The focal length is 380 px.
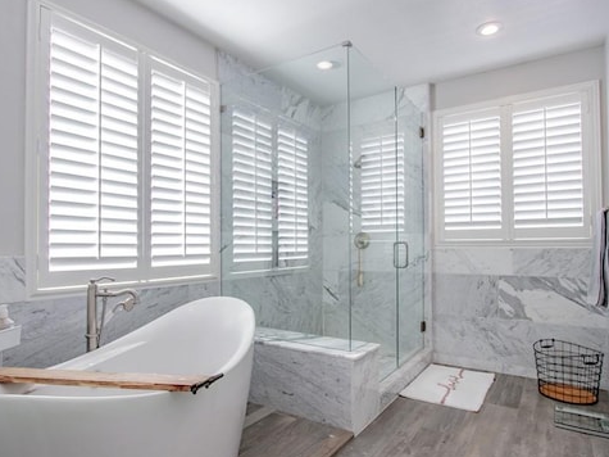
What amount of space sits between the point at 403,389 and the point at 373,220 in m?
1.34

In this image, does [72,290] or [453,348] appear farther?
[453,348]

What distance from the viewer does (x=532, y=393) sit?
2.72 metres

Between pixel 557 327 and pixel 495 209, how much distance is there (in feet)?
3.50

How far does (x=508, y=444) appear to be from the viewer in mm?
2026

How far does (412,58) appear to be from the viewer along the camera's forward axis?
3.12 metres

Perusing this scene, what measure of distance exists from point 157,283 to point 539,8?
299 cm

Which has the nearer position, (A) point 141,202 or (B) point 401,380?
(A) point 141,202

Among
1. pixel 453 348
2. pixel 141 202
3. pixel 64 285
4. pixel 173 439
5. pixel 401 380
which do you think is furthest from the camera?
pixel 453 348

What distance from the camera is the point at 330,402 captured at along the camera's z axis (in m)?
2.26

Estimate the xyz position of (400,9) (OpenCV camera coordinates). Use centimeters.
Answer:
(62, -139, 247)

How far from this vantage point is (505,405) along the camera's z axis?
99.8 inches

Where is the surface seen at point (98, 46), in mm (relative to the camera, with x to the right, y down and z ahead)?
(-1134, -998, 2213)

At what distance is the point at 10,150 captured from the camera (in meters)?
1.86

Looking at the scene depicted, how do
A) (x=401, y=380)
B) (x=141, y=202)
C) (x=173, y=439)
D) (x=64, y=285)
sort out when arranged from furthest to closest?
(x=401, y=380), (x=141, y=202), (x=64, y=285), (x=173, y=439)

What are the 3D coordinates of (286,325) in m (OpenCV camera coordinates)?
(-0.13, 0.76, 2.95)

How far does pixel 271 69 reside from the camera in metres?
3.14

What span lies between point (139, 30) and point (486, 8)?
2.18 metres

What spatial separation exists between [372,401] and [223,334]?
1.05 meters

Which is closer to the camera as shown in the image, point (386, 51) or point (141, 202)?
point (141, 202)

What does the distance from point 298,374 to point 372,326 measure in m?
0.77

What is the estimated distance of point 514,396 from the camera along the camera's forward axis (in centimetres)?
268

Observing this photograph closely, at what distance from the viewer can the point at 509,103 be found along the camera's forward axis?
3.20 meters
